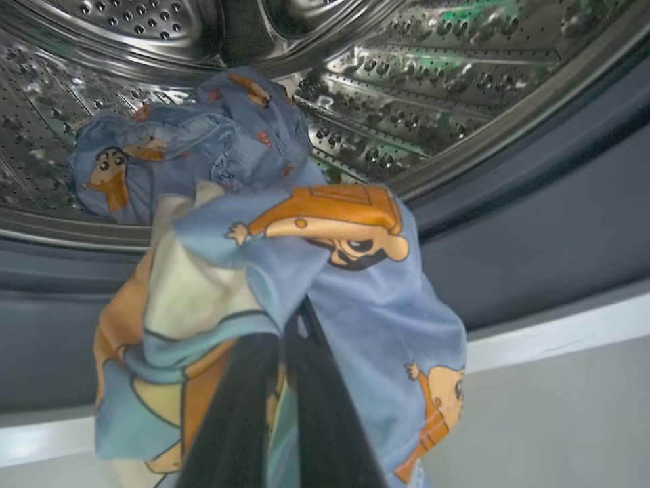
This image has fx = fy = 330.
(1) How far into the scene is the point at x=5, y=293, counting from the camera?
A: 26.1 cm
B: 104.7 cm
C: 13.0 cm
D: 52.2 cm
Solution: C: 13.0 cm
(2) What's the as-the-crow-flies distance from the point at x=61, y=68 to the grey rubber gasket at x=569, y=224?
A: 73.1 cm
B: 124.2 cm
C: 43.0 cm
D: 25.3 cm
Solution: C: 43.0 cm
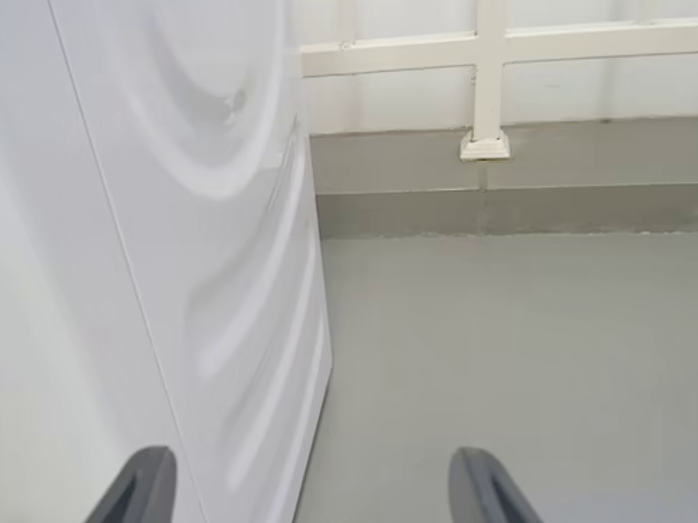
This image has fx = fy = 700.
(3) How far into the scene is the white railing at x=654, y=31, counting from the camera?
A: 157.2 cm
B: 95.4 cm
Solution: B: 95.4 cm
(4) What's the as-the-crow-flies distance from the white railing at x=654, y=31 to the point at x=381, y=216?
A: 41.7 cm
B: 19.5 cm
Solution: A: 41.7 cm
